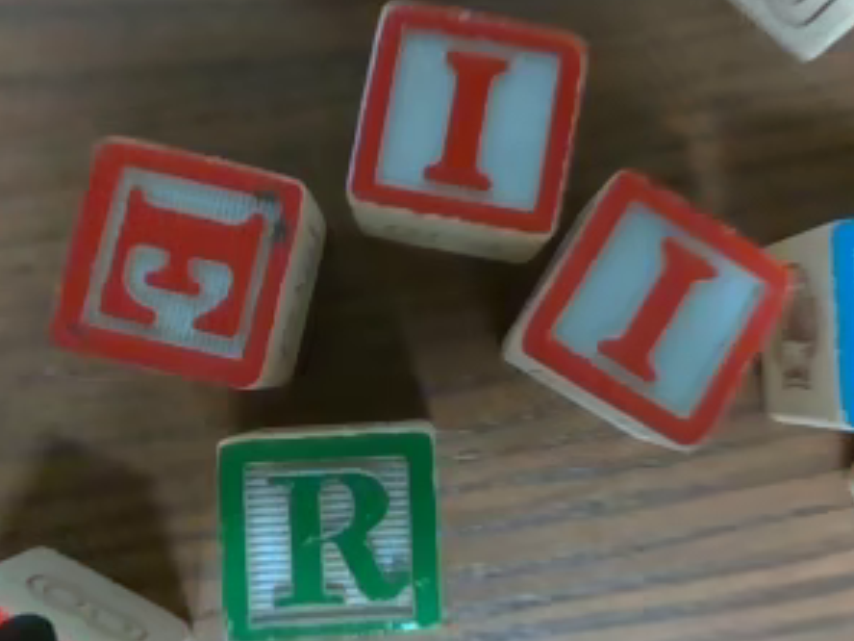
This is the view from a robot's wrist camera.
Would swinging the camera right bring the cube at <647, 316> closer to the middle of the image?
yes

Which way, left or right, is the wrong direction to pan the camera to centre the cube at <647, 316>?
left

